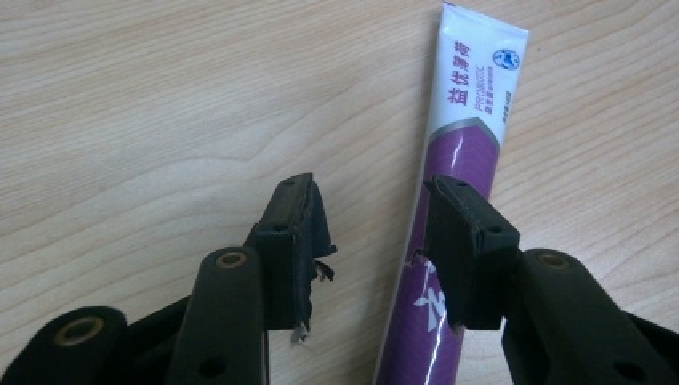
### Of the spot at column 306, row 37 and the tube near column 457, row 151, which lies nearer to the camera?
the tube near column 457, row 151

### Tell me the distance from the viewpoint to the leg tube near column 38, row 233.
not in view

